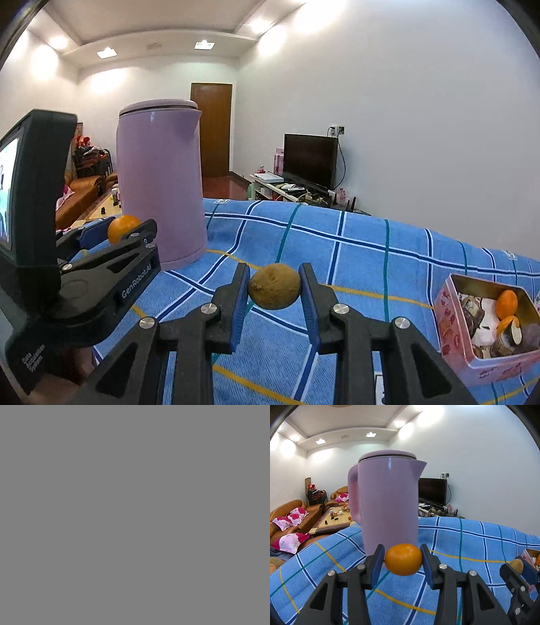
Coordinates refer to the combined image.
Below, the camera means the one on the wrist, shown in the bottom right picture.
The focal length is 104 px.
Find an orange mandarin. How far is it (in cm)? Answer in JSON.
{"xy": [403, 559], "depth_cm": 9.1}
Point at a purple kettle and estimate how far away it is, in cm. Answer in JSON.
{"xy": [386, 500], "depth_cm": 16.2}
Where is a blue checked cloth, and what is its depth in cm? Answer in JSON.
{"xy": [472, 540], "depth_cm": 23.9}
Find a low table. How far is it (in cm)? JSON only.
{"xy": [342, 519], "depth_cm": 135.1}
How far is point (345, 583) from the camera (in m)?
0.06
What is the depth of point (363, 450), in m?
3.26
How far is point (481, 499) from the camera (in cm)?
106.1
